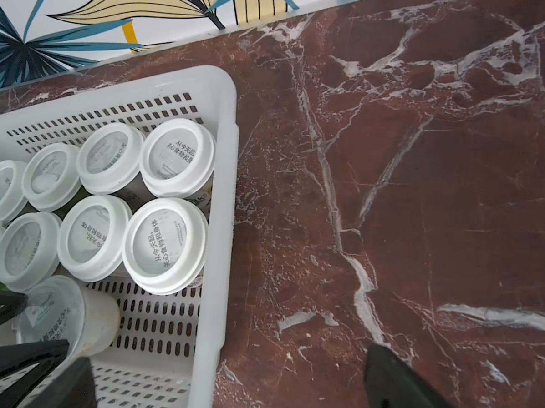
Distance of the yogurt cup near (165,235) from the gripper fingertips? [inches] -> 6.5
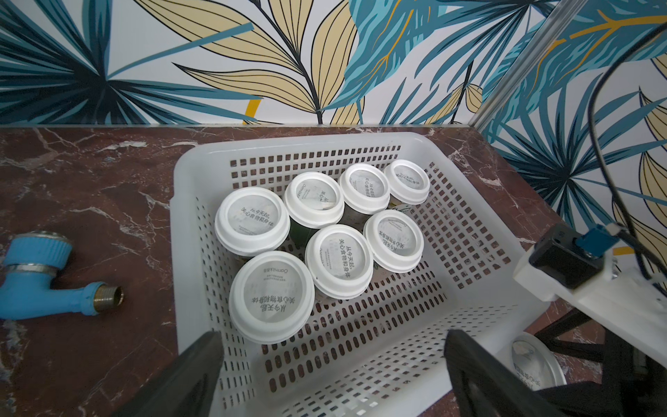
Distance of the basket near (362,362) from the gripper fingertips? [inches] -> 7.5
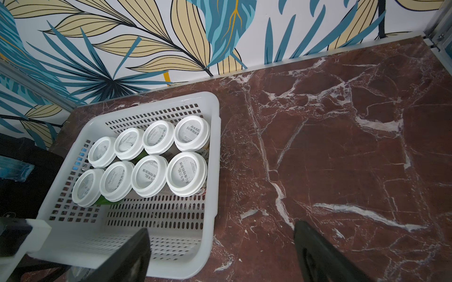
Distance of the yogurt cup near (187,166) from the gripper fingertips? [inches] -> 7.5
